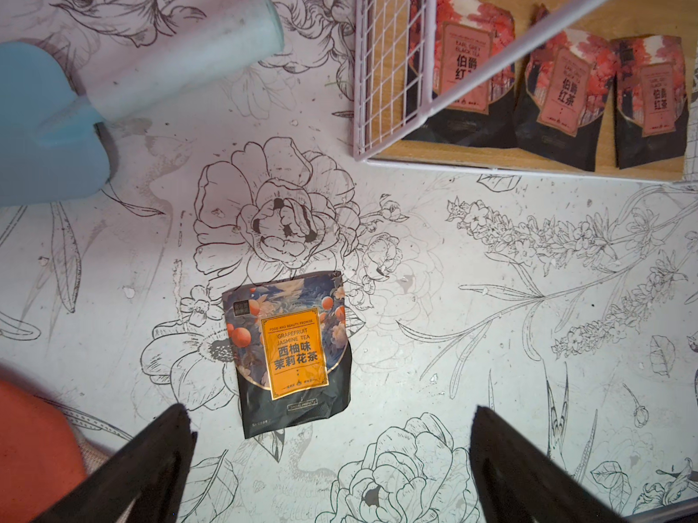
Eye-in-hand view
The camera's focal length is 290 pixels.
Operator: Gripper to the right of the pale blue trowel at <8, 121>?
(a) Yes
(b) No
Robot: a
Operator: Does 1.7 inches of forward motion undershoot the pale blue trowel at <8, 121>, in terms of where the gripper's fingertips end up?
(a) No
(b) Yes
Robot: b
